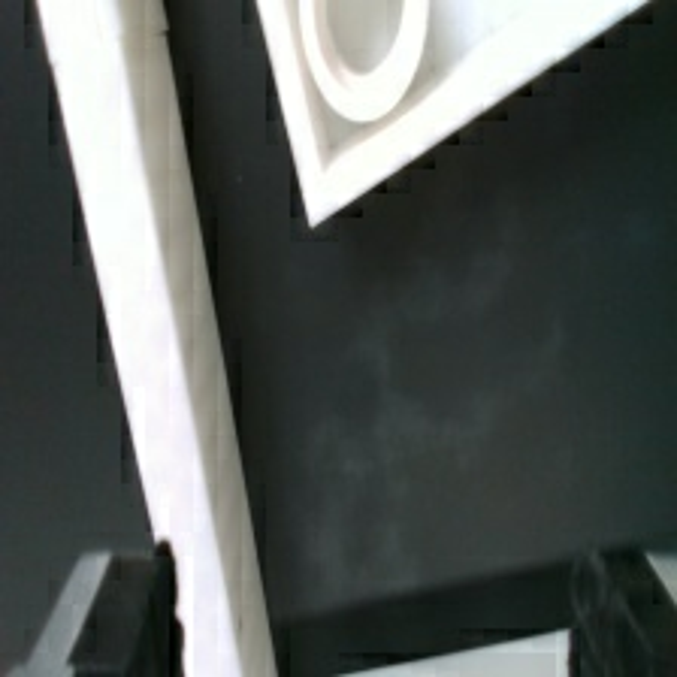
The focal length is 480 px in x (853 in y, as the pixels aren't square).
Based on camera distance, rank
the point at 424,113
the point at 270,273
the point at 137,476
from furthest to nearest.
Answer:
the point at 137,476 → the point at 270,273 → the point at 424,113

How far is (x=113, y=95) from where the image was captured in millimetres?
132

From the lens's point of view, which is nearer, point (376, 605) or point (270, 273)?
point (270, 273)

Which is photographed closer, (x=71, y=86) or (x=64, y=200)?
(x=71, y=86)

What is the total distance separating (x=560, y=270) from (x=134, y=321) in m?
0.136

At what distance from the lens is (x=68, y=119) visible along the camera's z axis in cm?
13.4

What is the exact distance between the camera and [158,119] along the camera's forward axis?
0.145 metres

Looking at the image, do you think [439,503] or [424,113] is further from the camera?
[439,503]

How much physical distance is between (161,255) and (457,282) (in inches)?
3.71

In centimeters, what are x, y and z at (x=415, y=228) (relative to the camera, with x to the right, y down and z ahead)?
(2.4, -2.0, 15.8)

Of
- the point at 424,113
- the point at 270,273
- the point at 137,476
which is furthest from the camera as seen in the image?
the point at 137,476

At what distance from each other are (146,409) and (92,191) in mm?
40

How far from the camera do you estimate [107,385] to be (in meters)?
0.179

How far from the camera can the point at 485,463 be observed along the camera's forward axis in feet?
0.568

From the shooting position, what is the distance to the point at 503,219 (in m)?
0.156

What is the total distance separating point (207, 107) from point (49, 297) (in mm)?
73

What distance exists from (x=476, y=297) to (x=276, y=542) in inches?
3.60

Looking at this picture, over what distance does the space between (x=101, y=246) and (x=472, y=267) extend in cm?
11.6

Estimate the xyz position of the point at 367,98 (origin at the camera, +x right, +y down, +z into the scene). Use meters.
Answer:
(0.006, -0.034, 0.123)

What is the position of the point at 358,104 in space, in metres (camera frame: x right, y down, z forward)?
(0.004, -0.033, 0.123)

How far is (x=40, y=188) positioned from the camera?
0.165 m

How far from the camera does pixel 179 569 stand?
0.160 metres

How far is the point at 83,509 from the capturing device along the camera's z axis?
19.0 cm
